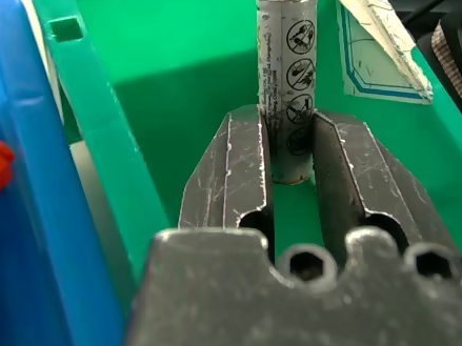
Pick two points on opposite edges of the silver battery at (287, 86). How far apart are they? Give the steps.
Actual size ~ 1.4 cm
Edge pixels: (259, 86), (315, 86)
Size in the image = 315 - 259 = 56 px
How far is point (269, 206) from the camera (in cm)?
6.4
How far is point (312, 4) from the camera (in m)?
0.096
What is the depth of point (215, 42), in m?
0.187
